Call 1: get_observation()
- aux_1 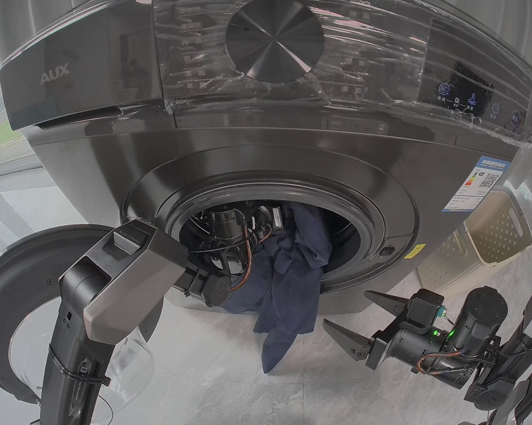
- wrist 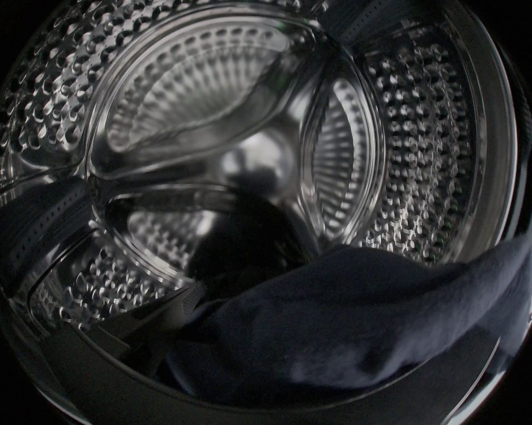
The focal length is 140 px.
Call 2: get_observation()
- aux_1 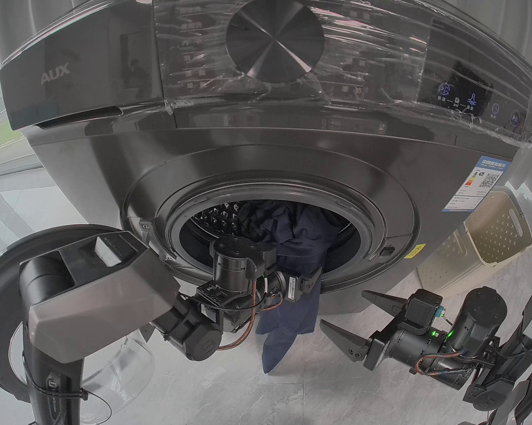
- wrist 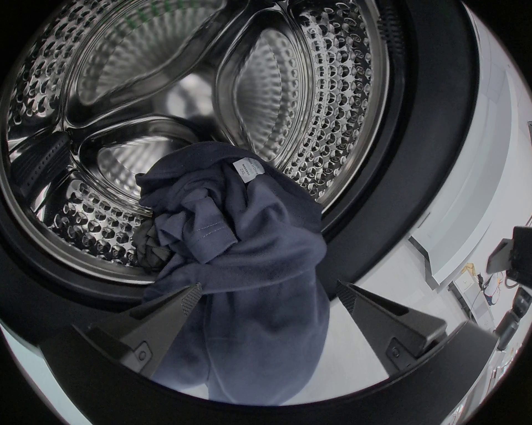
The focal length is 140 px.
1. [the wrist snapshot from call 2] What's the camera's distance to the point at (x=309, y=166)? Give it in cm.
29.8 centimeters
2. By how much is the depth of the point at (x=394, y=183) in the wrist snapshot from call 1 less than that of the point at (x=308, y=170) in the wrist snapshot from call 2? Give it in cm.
9.7 centimeters
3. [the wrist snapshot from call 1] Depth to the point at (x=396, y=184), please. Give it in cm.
20.1 centimeters
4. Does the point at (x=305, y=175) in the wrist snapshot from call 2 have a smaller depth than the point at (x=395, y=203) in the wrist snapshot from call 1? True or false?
false
